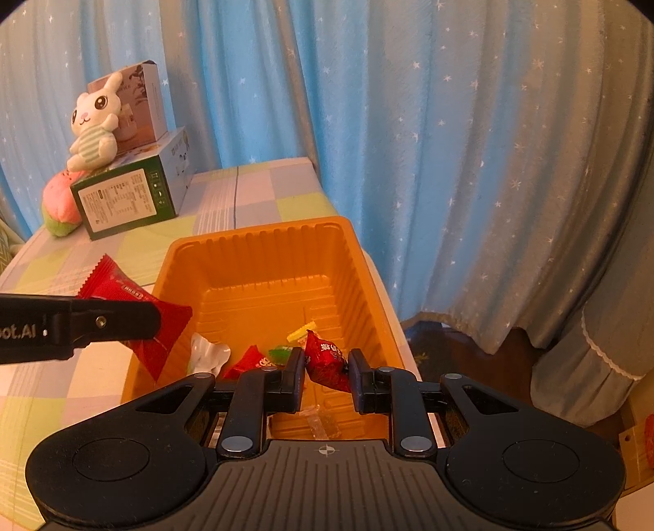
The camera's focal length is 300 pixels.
checking depth order, the small red snack packet at (x=327, y=359) or pixel (x=434, y=155) nearer the camera? -> small red snack packet at (x=327, y=359)
Which one is deeper in the image, pixel (x=412, y=248) or pixel (x=359, y=428)? -> pixel (x=412, y=248)
How far back from the lens is pixel (x=95, y=170) (centimetres)? -> 43.7
